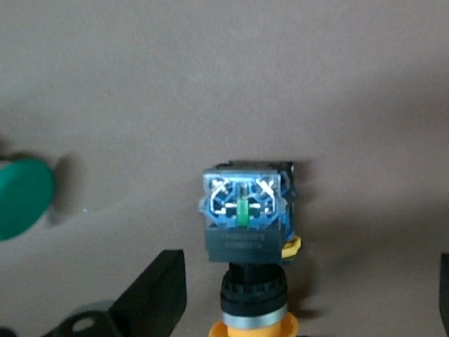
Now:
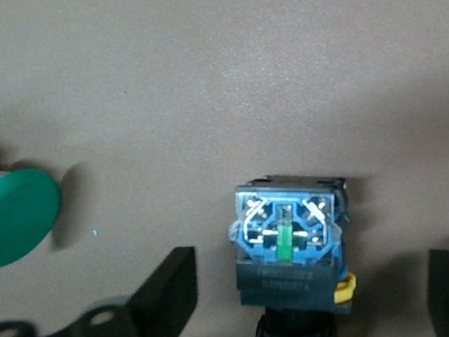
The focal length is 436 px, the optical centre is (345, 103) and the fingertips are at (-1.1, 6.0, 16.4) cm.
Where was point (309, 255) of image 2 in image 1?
[261, 222]
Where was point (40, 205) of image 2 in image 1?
[38, 189]
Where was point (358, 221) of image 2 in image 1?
[303, 196]
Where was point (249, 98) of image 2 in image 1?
[214, 98]
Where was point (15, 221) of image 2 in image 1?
[18, 203]
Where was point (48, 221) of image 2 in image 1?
[45, 203]
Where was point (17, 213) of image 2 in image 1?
[20, 196]
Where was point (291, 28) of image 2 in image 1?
[247, 41]
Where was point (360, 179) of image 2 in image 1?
[305, 162]
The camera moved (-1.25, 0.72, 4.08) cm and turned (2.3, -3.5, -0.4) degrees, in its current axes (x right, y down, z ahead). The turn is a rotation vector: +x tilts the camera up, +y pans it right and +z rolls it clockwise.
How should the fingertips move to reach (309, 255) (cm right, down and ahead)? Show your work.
Match in image 1: (261, 222)
Lens distortion: small
With the camera's turn undone = (261, 222) rotated by (-2.3, 3.5, 0.4) degrees = (287, 239)
Disparity in x = 287 - 309 = -22 px
Pixels from centre = 287 - 345 = -58 px
Depth = (focal length · move right - pixels from centre · move ahead) / disparity = (436 · (-1.25) - (-58) · 4.08) / (-22) = (-545 - (-236.64)) / (-22) = -308.36 / (-22) = 14.0 cm
Right of the camera = (x - centre x) · depth / focal length = (309 - 345) · 14.0 / 436 = -1.2 cm
Down from the camera = (y - centre y) · depth / focal length = (255 - 103) · 14.0 / 436 = 4.9 cm
From the fingertips = (right, down, depth) - fingertips = (-1.2, 4.9, 14.0) - (-1.1, 6.0, 16.4) = (-0.1, -1.1, -2.4) cm
Between the fingers? maybe
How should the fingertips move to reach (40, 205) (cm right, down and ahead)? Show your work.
Match in image 1: (38, 189)
Lens distortion: small
With the camera's turn undone = (38, 189) rotated by (-2.3, 3.5, 0.4) degrees = (73, 202)
Disparity in x = 73 - 40 = 33 px
Pixels from centre = 73 - 345 = -272 px
Depth = (focal length · move right - pixels from centre · move ahead) / disparity = (436 · (-1.25) - (-272) · 4.08) / 33 = (-545 - (-1109.76)) / 33 = 564.76 / 33 = 17.1 cm
Right of the camera = (x - centre x) · depth / focal length = (40 - 345) · 17.1 / 436 = -12.0 cm
Down from the camera = (y - centre y) · depth / focal length = (205 - 103) · 17.1 / 436 = 4.0 cm
From the fingertips = (right, down, depth) - fingertips = (-12.0, 4.0, 17.1) - (-1.1, 6.0, 16.4) = (-10.9, -2.0, 0.7) cm
Between the fingers? no
